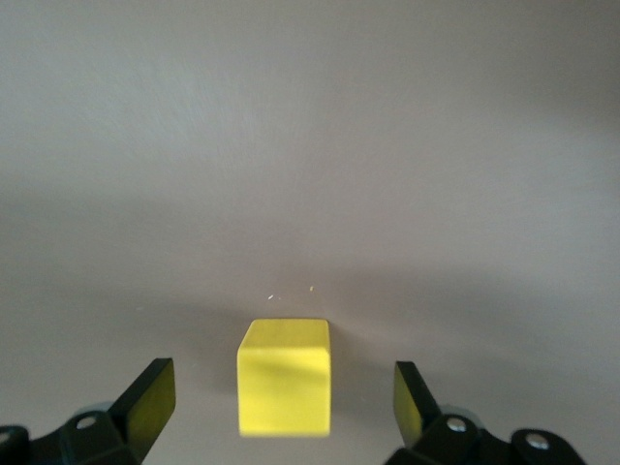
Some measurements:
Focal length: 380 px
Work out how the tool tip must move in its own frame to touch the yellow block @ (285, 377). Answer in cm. 0.3 to the left; 2.1 down; 3.4 forward
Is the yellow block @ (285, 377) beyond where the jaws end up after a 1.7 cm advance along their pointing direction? yes
